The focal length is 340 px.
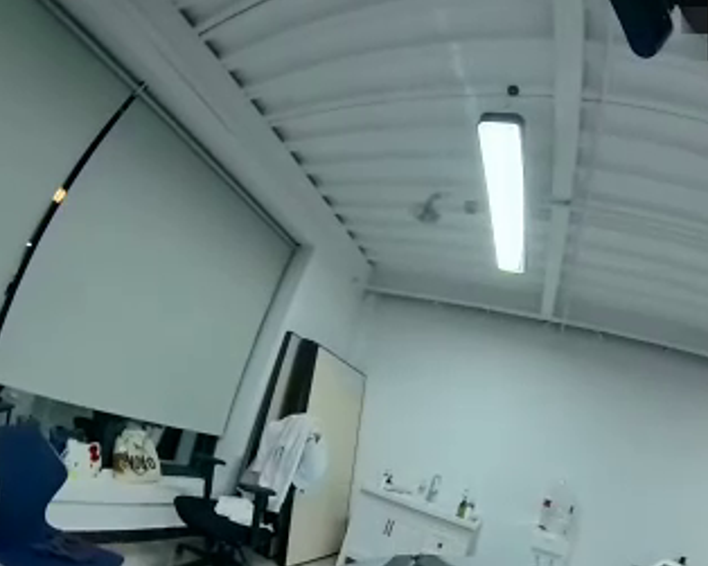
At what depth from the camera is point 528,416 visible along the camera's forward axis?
2612 millimetres

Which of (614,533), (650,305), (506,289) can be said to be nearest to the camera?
(614,533)

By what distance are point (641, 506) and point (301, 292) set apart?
356.4 centimetres

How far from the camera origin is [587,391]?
2.50 m

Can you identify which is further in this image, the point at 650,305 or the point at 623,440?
the point at 650,305

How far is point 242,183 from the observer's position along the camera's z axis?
9.135 feet

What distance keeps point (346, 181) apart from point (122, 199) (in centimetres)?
158.4

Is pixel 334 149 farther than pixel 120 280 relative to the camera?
Yes

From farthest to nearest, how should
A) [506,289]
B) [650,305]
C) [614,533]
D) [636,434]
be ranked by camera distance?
[506,289] → [650,305] → [636,434] → [614,533]

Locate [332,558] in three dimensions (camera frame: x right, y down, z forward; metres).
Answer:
(-0.293, 2.454, 2.443)

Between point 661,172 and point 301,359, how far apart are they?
9.558 ft

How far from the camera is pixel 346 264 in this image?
369.2 centimetres

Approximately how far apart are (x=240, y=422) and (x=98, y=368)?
1.19m

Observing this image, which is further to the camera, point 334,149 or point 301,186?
point 301,186

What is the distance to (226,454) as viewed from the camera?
2.54 metres

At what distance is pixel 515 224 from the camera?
189.0cm

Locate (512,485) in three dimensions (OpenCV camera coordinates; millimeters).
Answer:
(1358, 1695, 2337)

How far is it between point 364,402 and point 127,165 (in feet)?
9.29

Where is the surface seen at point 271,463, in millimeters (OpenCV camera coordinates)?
(-594, 1171, 2064)

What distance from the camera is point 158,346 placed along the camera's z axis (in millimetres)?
2256

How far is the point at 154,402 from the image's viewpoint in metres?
2.19

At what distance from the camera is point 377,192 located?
2829 mm

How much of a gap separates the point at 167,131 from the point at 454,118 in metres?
1.80
